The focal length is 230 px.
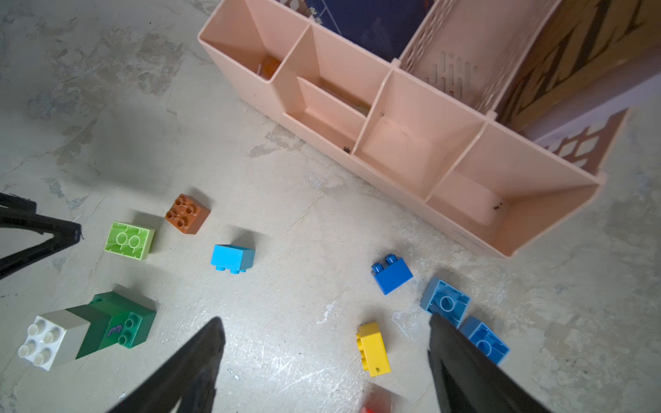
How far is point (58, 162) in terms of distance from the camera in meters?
0.308

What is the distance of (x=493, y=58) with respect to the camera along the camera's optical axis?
0.889 ft

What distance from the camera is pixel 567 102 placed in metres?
0.135

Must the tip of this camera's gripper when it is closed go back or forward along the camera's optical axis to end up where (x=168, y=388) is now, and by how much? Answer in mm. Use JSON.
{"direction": "back", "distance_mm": 31}

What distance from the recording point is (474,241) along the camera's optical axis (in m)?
0.209

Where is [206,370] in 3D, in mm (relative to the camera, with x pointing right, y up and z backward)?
(-44, -56, -84)

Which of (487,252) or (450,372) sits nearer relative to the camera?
(450,372)

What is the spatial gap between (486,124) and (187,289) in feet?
1.072

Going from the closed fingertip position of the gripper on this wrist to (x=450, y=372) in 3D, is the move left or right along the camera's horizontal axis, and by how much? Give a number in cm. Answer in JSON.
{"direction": "right", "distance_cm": 4.4}

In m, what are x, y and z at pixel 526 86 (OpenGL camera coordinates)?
(0.176, 0.097, -0.204)

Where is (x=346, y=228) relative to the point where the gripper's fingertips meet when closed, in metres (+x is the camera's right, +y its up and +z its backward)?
(0.021, 0.026, -0.166)

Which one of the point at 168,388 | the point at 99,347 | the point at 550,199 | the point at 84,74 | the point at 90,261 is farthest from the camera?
the point at 84,74

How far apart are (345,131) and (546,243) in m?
0.236

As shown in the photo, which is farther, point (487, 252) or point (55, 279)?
point (55, 279)

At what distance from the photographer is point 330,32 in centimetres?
19.2

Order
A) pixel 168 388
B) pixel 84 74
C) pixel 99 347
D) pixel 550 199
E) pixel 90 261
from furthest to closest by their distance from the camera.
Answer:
pixel 84 74, pixel 90 261, pixel 99 347, pixel 550 199, pixel 168 388

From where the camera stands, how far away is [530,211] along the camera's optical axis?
0.206 metres

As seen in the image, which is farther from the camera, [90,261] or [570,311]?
[90,261]

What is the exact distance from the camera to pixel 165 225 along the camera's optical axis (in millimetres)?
281

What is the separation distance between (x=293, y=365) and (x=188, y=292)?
14.0cm

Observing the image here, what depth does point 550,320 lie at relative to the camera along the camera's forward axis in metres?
0.230

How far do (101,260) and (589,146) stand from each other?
19.64 inches

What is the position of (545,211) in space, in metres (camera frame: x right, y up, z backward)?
(0.178, -0.005, -0.189)

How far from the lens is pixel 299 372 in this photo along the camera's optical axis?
24.1 cm

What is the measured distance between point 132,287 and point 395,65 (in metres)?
0.352

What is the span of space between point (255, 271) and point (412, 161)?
20.2 centimetres

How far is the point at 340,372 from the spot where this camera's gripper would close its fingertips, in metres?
0.181
